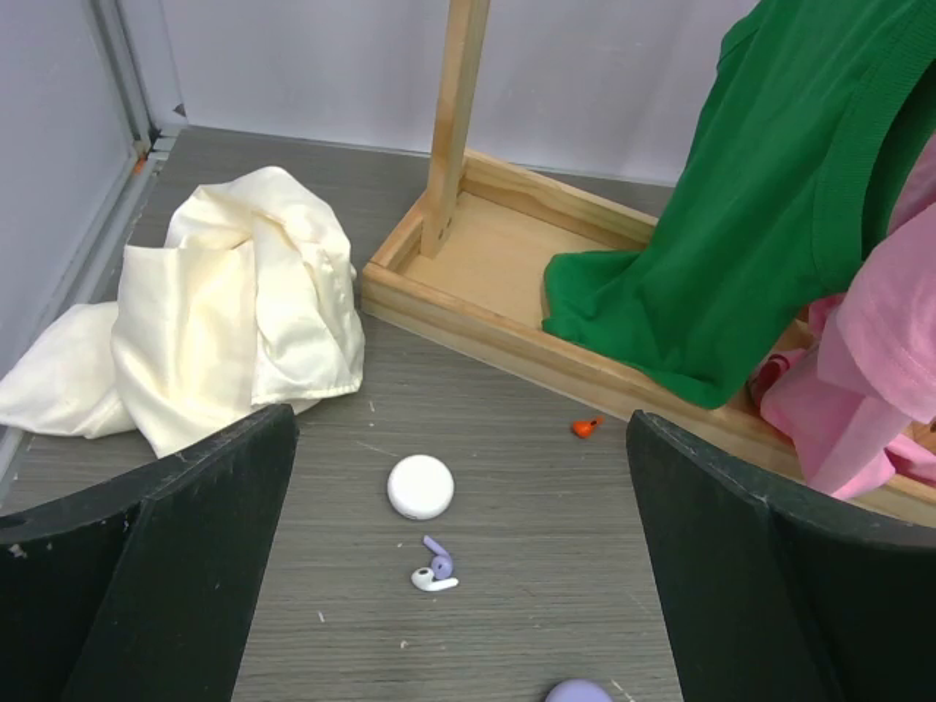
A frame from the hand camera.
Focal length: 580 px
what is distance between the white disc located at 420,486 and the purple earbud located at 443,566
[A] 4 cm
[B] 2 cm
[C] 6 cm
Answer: [C] 6 cm
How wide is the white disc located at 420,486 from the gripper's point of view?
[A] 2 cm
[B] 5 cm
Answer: [B] 5 cm
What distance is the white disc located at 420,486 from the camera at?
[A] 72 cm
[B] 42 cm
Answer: [B] 42 cm
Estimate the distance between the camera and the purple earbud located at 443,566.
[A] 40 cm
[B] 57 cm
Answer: [A] 40 cm
